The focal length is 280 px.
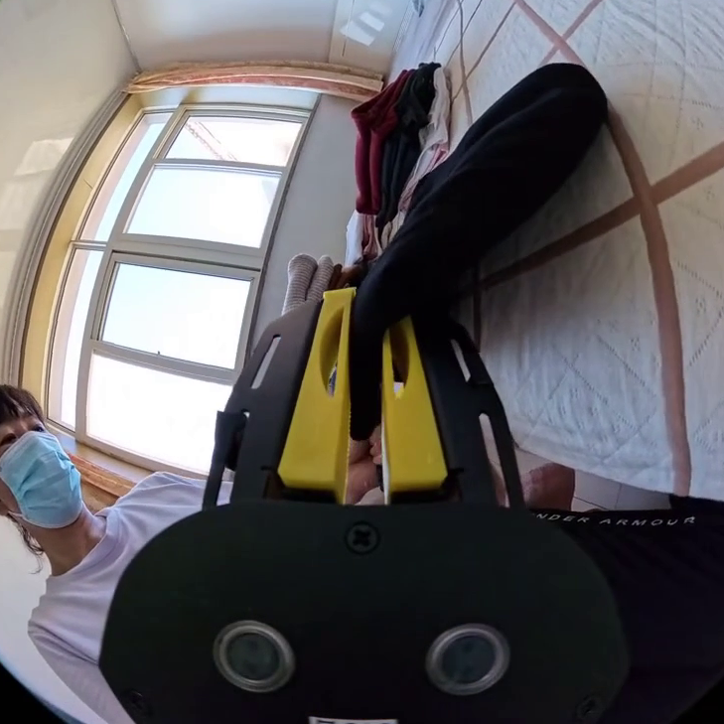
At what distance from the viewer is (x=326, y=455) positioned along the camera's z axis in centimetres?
6.7

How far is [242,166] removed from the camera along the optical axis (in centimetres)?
137.4

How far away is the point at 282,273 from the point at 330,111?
1.196m

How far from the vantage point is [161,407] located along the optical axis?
4.457 ft

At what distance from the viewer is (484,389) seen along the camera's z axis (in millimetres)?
79

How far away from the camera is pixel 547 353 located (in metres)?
0.154

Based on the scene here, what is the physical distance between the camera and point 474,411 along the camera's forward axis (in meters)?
0.074

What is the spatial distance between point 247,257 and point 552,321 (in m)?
1.534

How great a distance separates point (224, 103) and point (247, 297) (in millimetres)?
1658

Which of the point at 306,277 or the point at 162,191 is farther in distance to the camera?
the point at 162,191

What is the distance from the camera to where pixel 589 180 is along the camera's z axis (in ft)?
0.341

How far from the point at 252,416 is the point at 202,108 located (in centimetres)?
262.9

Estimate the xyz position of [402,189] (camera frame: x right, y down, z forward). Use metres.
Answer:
(0.076, -0.320, 0.448)

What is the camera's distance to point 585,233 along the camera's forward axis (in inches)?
4.64

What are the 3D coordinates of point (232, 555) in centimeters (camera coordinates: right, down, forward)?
(-2.5, 3.9, 4.5)

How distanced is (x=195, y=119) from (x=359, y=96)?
129.7cm

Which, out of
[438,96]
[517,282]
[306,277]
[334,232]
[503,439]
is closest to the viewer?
[503,439]

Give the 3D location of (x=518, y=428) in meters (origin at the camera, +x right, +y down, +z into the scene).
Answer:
(0.133, 0.060, 0.212)

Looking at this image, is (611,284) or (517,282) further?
(517,282)

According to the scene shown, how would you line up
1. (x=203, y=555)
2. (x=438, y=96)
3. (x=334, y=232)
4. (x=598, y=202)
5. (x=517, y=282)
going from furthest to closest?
(x=334, y=232), (x=438, y=96), (x=517, y=282), (x=598, y=202), (x=203, y=555)

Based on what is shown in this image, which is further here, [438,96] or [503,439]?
[438,96]

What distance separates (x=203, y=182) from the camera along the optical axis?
1.354 m
